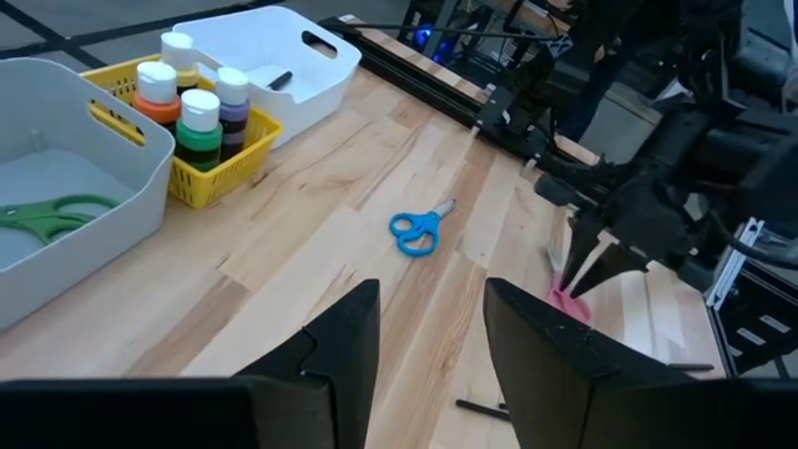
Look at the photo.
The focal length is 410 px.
Which side, left or right, should the arm veer to avoid clipping the yellow basket at (197, 186)?
Answer: Right
Would pulling the yellow basket at (197, 186) to the right bring it closer to the centre of the photo?
Answer: Yes
